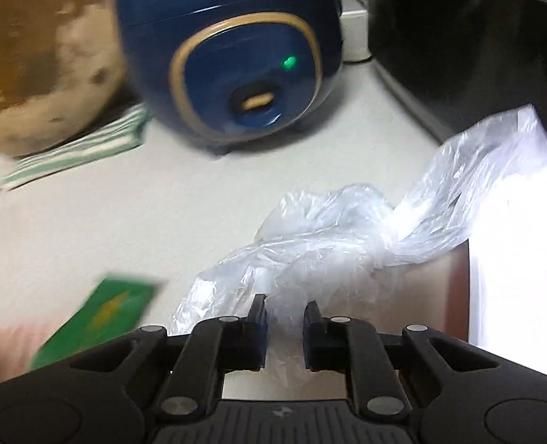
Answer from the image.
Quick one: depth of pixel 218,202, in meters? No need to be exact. It's 0.30 m away.
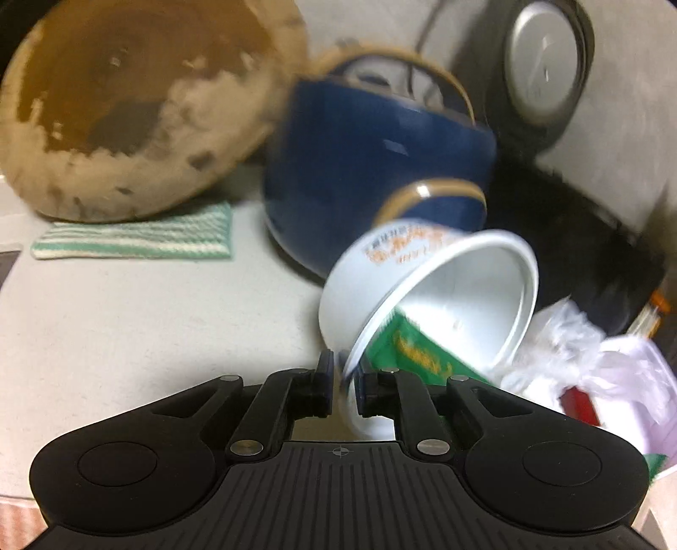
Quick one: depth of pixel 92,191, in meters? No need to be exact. It's 0.25 m away.
